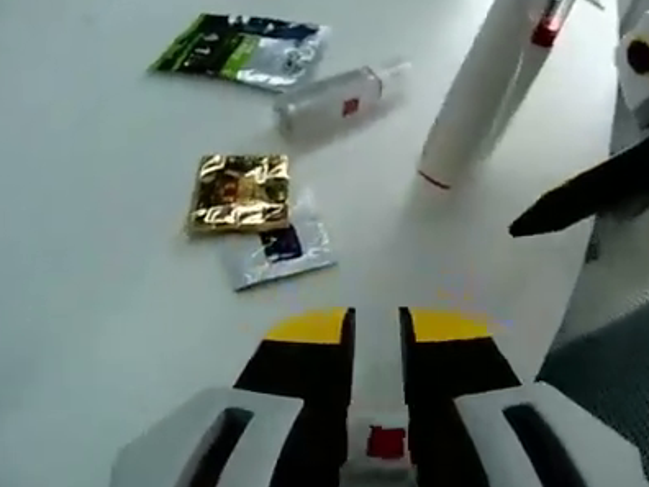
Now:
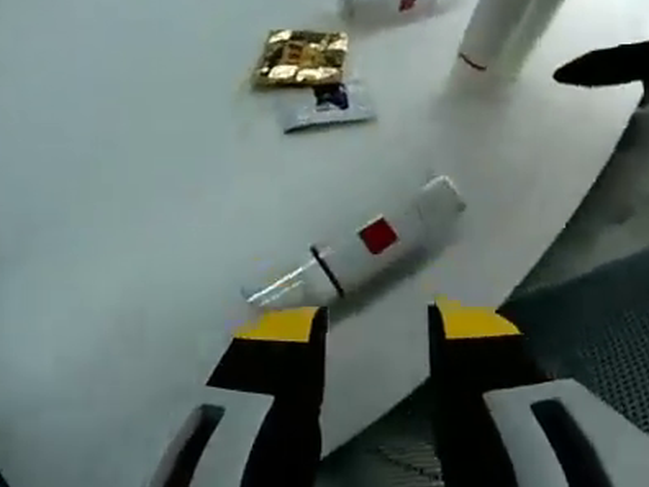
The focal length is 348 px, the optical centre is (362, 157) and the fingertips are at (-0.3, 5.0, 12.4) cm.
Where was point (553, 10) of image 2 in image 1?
[519, 104]
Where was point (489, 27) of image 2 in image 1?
[456, 137]
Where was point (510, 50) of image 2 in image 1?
[477, 159]
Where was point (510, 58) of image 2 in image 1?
[474, 164]
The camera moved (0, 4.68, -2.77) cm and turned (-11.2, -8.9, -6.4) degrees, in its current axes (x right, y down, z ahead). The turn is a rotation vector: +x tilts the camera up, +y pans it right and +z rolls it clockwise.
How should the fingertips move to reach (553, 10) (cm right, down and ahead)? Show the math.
Same point in image 1: (519, 104)
Lens distortion: too large to triangulate
Depth by eye ~ 20.3 cm
Right of the camera ~ 13.5 cm
Down from the camera ~ -10.4 cm
From the fingertips = (right, down, depth) - fingertips = (13.5, -10.4, 20.3) - (-0.3, 5.0, 12.4) = (13.8, -15.4, 7.9) cm
Between the fingers? no
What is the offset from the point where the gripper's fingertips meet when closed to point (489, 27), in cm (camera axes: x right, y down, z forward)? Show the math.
Same point in image 1: (456, 137)
Lens distortion: too large to triangulate
Depth by eye ~ 19.0 cm
Right of the camera ~ 7.7 cm
Down from the camera ~ -7.9 cm
From the fingertips = (right, down, depth) - fingertips = (7.7, -7.9, 19.0) - (-0.3, 5.0, 12.4) = (8.0, -12.9, 6.6) cm
Between the fingers? no
